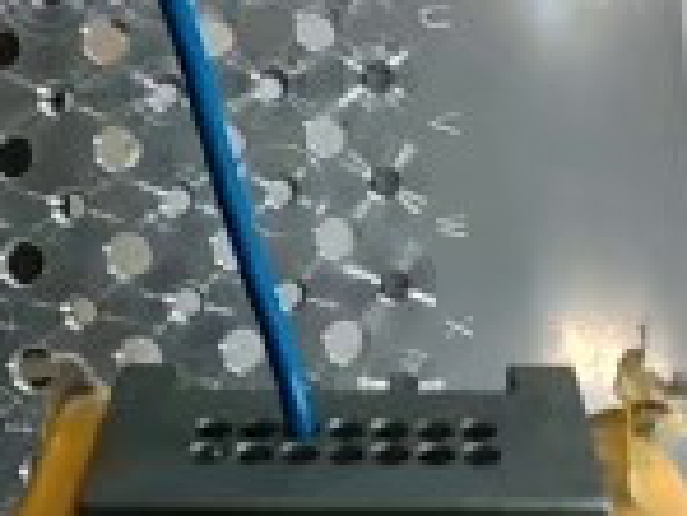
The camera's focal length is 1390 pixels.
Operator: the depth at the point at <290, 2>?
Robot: Roughly 270 mm.
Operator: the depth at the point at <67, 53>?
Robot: Roughly 264 mm.
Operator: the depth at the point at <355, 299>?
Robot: Roughly 271 mm.
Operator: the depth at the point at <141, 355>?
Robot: Roughly 266 mm.
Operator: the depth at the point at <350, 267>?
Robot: Roughly 271 mm.
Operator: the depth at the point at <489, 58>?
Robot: Roughly 275 mm.
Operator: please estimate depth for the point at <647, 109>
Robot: Roughly 278 mm.
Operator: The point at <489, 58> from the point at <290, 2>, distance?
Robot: Roughly 40 mm.
